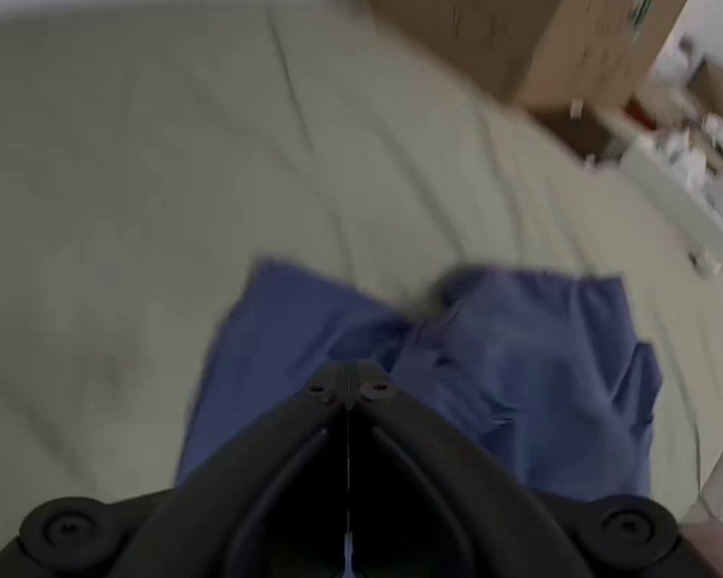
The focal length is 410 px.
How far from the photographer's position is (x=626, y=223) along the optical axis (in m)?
0.524

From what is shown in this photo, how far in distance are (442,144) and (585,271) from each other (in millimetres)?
247

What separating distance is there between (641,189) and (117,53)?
0.919m

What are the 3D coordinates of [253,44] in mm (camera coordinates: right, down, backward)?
(-182, -400, -573)

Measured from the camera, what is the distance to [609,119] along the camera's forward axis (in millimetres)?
784

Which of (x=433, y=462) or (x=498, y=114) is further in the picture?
(x=498, y=114)

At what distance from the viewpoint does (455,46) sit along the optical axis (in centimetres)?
67.7

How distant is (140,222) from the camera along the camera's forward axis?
324mm

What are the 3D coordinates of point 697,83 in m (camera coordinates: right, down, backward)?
(1.263, -0.664, -1.026)

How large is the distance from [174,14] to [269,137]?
1.487ft

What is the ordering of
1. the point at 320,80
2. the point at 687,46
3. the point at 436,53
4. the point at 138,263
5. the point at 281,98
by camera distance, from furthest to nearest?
the point at 687,46 > the point at 436,53 > the point at 320,80 > the point at 281,98 > the point at 138,263

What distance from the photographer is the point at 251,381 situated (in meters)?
0.271

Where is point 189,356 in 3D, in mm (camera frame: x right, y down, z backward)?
(-121, 52, -276)

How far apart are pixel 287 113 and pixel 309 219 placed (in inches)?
7.25

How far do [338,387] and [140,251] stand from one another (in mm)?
279

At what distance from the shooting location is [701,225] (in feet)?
1.751

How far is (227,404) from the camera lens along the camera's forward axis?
258 millimetres

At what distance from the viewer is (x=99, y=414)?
233mm

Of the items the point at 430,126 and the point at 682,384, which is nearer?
the point at 682,384

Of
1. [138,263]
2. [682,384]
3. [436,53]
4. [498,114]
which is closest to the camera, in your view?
[138,263]

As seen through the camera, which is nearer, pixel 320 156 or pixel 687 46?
pixel 320 156

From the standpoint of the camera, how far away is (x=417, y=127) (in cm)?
52.2

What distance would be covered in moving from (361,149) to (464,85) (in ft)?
1.118
